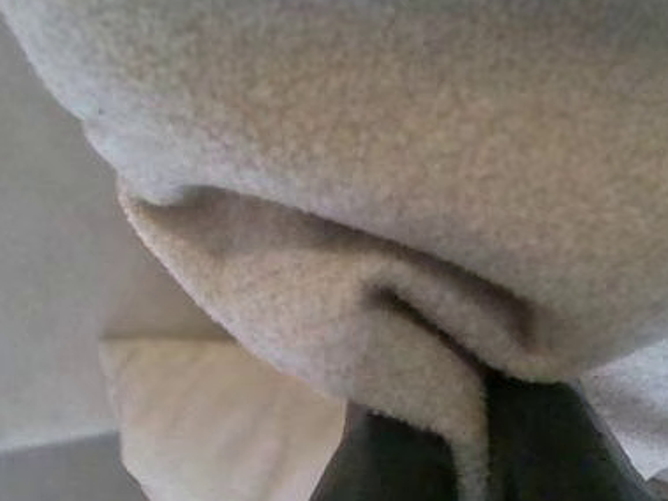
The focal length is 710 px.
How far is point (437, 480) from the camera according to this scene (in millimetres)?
60

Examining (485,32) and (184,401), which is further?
(184,401)

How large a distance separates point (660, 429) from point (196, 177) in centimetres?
9.1

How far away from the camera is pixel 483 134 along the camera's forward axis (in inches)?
2.27

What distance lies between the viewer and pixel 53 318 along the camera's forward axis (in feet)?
2.515

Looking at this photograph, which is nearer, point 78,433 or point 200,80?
point 200,80

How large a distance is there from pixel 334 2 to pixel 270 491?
2.103 feet

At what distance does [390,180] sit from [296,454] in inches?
23.72

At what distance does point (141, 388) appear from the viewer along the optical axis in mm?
734

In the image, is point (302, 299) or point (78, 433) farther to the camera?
point (78, 433)

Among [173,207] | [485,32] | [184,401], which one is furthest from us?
[184,401]

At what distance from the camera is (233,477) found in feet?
2.196

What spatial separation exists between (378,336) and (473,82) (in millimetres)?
23

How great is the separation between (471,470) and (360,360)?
1.5 cm

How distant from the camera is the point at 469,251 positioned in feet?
0.199

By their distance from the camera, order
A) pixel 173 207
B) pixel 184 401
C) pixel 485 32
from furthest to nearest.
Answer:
pixel 184 401 > pixel 173 207 > pixel 485 32

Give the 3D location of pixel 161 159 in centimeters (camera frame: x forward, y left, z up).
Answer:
(6.6, 1.6, 0.8)

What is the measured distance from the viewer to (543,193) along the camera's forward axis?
5.7cm

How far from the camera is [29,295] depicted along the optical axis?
0.758m

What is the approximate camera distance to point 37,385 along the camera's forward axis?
0.775 m

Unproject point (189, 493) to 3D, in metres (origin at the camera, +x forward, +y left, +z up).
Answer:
(0.708, 0.145, -0.244)

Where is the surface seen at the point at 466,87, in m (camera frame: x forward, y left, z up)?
(0.058, -0.011, 0.013)

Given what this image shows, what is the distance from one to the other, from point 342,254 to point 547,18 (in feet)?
0.086
